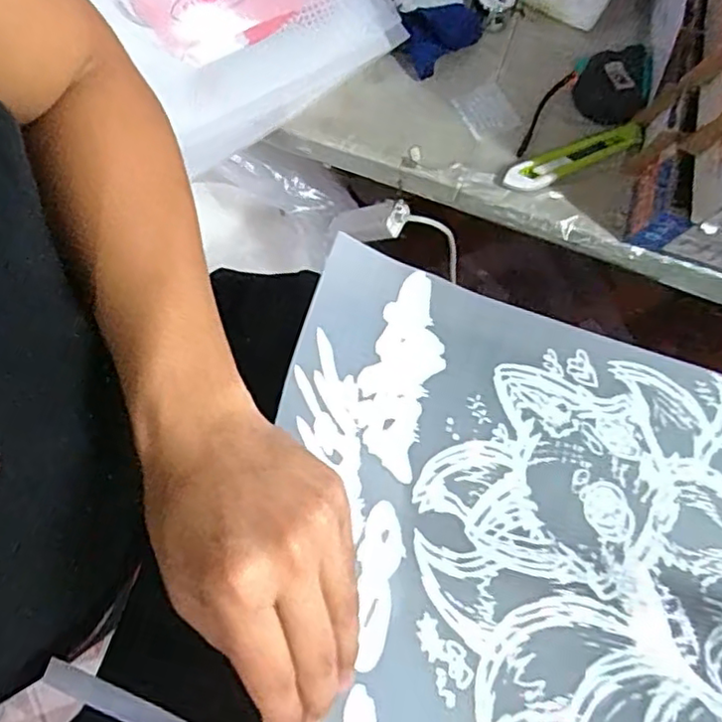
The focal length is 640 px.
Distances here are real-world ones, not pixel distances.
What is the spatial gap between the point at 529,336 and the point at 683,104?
0.31 m

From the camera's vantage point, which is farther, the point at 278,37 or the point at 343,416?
the point at 278,37

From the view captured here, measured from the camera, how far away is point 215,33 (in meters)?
0.60

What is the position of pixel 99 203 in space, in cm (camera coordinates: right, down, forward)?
(-12.4, -7.5, 28.7)

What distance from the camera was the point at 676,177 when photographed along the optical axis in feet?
1.90

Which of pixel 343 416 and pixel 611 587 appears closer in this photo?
pixel 343 416

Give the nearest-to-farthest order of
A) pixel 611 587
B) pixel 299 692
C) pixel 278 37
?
pixel 299 692, pixel 611 587, pixel 278 37

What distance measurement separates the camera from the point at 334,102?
640 millimetres

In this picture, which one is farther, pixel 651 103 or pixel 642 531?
pixel 651 103

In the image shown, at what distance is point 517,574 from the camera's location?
42.3cm

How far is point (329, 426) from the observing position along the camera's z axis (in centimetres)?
38.0

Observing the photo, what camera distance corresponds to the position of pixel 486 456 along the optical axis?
0.44 metres

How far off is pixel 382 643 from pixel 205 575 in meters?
0.14

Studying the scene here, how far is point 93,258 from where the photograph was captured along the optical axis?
29.1cm

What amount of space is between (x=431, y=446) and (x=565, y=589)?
11.4 cm

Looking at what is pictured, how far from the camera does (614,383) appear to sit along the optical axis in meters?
0.46

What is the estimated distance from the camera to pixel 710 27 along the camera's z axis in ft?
1.93

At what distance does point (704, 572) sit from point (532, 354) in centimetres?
16.1

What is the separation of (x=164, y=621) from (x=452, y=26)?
0.59m

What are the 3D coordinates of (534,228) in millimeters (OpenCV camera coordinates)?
(172, -135, 645)

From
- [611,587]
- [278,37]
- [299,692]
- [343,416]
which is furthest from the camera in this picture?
[278,37]

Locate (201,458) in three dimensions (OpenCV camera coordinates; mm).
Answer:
(-70, 40, 283)

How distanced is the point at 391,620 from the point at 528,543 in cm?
11.0
